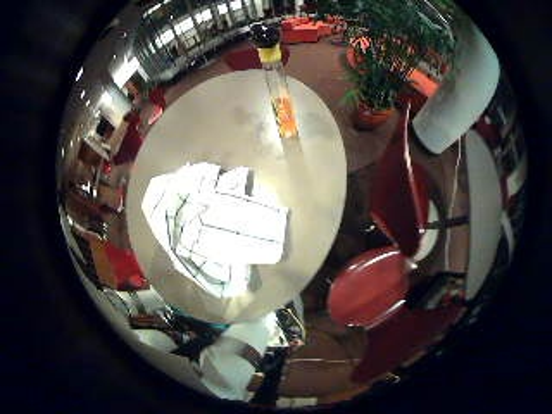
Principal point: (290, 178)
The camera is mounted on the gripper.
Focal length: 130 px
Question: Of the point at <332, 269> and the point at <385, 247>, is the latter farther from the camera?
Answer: no

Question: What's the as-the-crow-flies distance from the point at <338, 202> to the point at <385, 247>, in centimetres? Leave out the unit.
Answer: 54.1

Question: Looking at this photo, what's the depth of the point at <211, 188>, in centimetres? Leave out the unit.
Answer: 23.4

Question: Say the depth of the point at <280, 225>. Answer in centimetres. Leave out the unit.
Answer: 21.2

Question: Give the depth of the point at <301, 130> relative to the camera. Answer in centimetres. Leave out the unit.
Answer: 30.8

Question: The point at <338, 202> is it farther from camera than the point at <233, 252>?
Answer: yes

